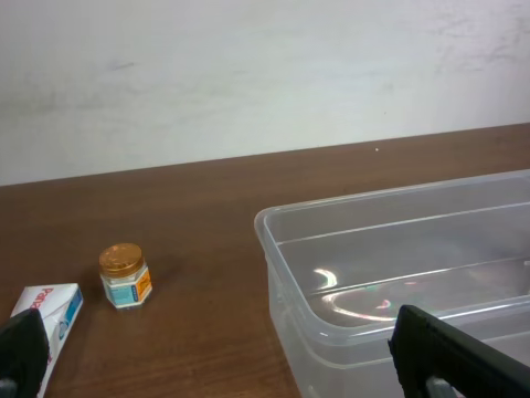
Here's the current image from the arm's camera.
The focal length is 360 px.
- fingertip distance (the box seen at x=446, y=247): 31.9 cm.
- fingertip distance (the jar): 24.1 cm.
